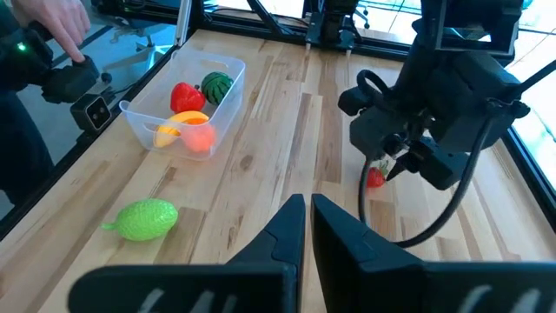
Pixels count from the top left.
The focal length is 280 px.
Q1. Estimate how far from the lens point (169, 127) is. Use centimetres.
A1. around 40.1 cm

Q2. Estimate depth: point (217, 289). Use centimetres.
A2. around 3.6 cm

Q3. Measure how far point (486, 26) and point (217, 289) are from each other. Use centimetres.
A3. around 34.8 cm

